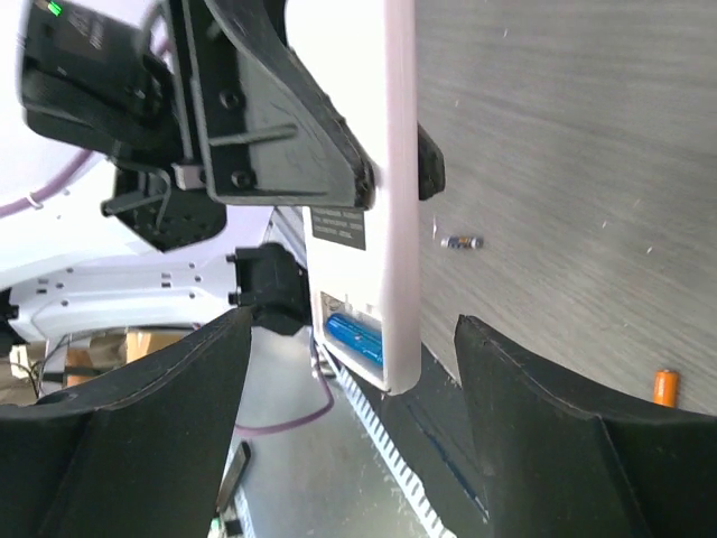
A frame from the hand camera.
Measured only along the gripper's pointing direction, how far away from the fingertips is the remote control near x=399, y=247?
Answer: 6 millimetres.
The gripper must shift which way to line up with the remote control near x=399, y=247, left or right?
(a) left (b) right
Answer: (b)
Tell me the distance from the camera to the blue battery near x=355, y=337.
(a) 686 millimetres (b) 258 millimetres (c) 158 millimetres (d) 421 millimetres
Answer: (c)
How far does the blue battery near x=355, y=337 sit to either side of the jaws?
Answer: Right: 1 millimetre.
